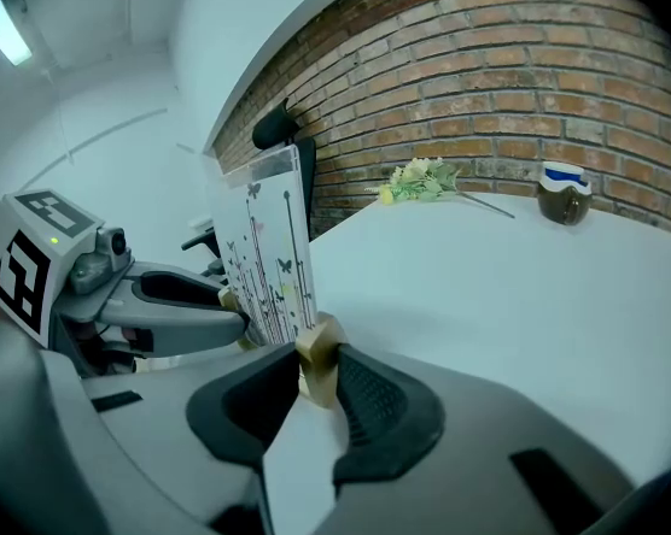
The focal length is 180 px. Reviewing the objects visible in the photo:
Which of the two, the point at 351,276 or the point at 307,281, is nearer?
the point at 307,281

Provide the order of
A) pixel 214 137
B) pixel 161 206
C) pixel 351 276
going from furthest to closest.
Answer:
pixel 161 206
pixel 214 137
pixel 351 276

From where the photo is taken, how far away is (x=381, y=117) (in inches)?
19.08

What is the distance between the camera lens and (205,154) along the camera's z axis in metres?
1.596

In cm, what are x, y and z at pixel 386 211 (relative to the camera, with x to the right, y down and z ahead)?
(11.0, -11.8, 37.1)

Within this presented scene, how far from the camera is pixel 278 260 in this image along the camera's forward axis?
0.093 metres

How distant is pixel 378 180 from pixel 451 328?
63.4cm

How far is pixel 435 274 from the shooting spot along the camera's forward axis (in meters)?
0.186

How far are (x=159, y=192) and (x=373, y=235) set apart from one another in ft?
7.947

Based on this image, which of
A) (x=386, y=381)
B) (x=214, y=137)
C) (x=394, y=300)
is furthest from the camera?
(x=214, y=137)

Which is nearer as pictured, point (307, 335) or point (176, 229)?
point (307, 335)

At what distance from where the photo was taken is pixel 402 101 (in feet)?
1.359

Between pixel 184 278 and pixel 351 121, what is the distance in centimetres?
72.7

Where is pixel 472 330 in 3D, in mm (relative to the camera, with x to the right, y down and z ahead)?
(108, 51, 123)

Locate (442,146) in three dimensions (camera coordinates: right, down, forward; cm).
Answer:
(31.6, -34.6, 42.8)

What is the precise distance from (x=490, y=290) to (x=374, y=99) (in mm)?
651

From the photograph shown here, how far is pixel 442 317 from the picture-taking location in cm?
14.2

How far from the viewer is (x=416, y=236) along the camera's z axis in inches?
10.13

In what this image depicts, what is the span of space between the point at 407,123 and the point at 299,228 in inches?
24.14

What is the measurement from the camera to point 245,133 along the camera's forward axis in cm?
103.2

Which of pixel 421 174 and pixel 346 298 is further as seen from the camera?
pixel 421 174

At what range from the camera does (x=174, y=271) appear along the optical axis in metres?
0.129

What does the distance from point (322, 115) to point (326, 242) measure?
2.149 feet
